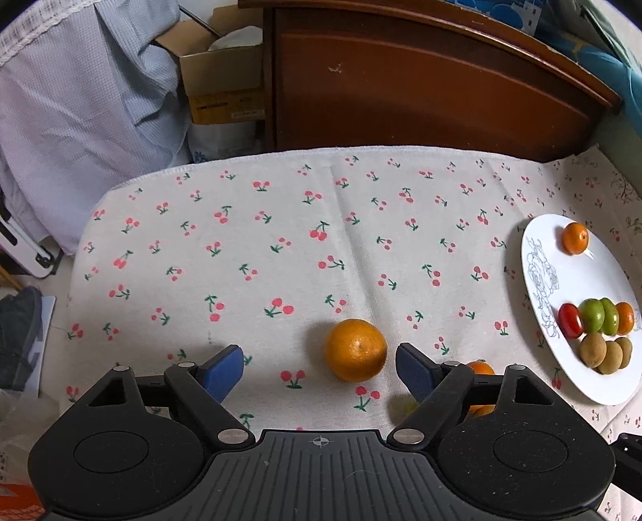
<question>Tell me which of pixel (351, 35) and the cardboard box at (217, 84) sits nearer to the lens.
Options: pixel (351, 35) | the cardboard box at (217, 84)</question>
<answer>pixel (351, 35)</answer>
<question>How far off is the cardboard box at (217, 84) from pixel (311, 278)?
Options: 0.572 m | 0.365 m | 0.898 m | 1.410 m</question>
<answer>0.365 m</answer>
<question>Who's farther from the camera here, the dark wooden cabinet at (421, 88) or the lone orange at (355, 350)?
Options: the dark wooden cabinet | the lone orange</question>
<answer>the dark wooden cabinet</answer>
<question>checking depth order, pixel (311, 278) or pixel (439, 204) nearer the camera?
Options: pixel (439, 204) | pixel (311, 278)</question>
<answer>pixel (311, 278)</answer>
<question>At what distance from the camera does pixel (167, 102) appear?
Options: 0.376 m | 0.183 m</question>
<answer>0.376 m</answer>
<question>Guess how far pixel (488, 272) is from the lens.
Options: 0.094 m | 0.063 m | 0.216 m | 0.143 m</question>
<answer>0.216 m</answer>
